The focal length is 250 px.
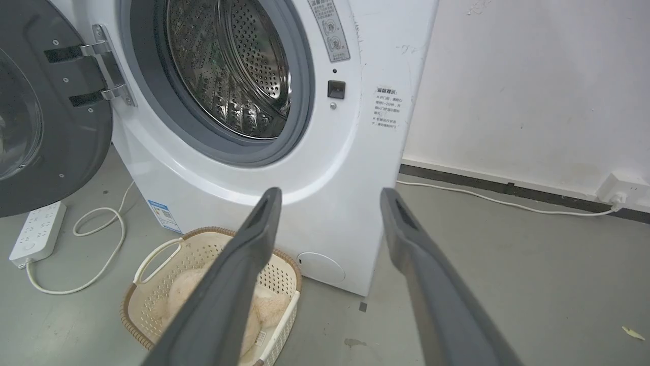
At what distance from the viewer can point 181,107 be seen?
1.610 ft

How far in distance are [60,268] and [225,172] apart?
0.613 metres

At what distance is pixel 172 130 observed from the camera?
47.9 centimetres

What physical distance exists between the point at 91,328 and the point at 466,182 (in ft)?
3.771

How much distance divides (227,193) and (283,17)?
355 millimetres

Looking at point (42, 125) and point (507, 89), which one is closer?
point (42, 125)

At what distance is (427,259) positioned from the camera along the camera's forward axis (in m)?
0.076

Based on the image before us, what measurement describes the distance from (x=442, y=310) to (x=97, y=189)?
48.32 inches

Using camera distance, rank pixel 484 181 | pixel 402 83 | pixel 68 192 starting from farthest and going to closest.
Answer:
1. pixel 484 181
2. pixel 68 192
3. pixel 402 83

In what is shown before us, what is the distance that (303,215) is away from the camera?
460mm

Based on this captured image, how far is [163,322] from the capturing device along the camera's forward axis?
490 mm

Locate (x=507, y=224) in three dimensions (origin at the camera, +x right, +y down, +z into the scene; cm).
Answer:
(58.6, 13.6, 76.5)

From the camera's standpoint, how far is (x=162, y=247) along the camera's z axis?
0.501 metres

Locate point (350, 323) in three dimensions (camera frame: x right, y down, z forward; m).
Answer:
(0.065, 0.318, 0.552)

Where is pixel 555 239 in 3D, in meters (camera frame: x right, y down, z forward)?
(0.702, 0.176, 0.713)

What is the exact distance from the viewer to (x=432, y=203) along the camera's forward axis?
84.3cm

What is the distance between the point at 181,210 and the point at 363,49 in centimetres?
57.2

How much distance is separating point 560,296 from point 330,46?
0.788 metres

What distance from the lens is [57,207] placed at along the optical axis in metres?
0.788

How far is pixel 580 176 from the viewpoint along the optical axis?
2.422 feet

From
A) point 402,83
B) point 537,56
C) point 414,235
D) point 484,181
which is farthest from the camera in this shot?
point 484,181

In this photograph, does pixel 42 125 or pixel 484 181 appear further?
pixel 484 181
